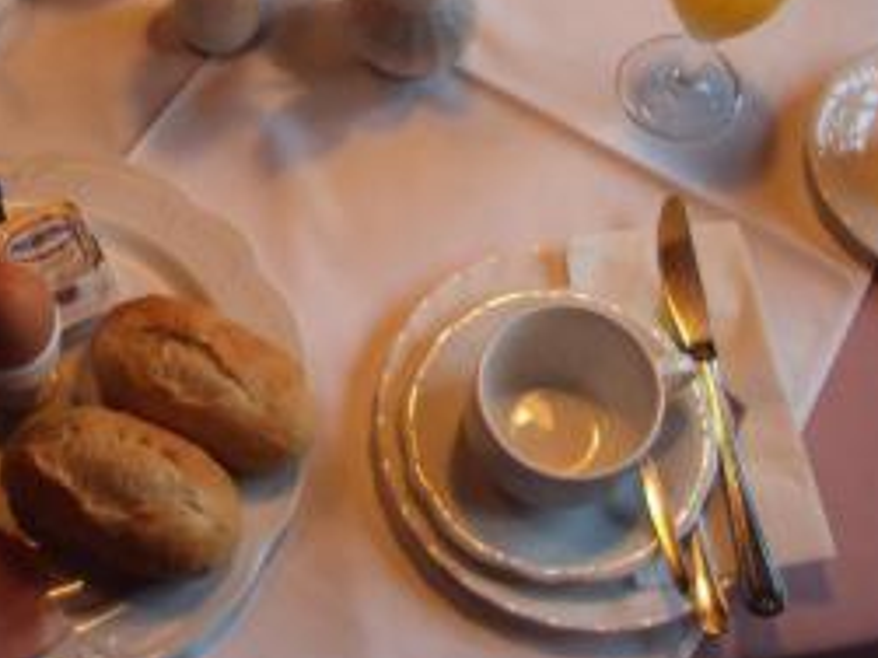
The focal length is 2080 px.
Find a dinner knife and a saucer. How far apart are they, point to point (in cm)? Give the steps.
Dinner knife: at (718, 404), depth ~ 98.5 cm
Saucer: at (536, 526), depth ~ 95.6 cm
Offset across the image ~ 10.2 cm
Depth offset = 98.5 - 95.6 = 2.9 cm
Straight-line distance = sqrt(offset across the image**2 + depth offset**2) = sqrt(10.2**2 + 2.9**2) = 10.6 cm
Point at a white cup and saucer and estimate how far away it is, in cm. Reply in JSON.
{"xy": [554, 439], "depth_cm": 97.5}
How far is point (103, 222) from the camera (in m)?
1.031
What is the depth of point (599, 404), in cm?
98.3
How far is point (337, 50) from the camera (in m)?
1.114
